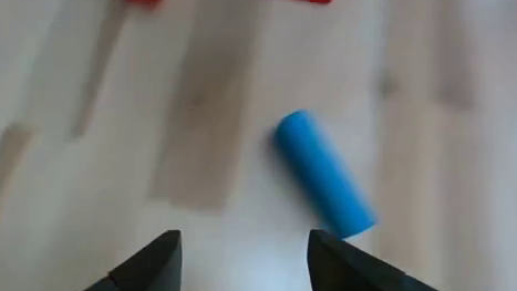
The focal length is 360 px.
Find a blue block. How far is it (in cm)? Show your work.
Pixel: (322, 187)
Edges: (285, 116), (357, 234)
Apparent size = √((357 - 285)² + (234 - 116)²) = 138 px
True size ≈ 7.6 cm
Distance from the camera = focal length × true size / apparent size = 360 × 7.6 / 138 = 19.8 cm
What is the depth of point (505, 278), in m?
0.216
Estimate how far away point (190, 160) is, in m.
0.213
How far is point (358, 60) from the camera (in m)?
0.253
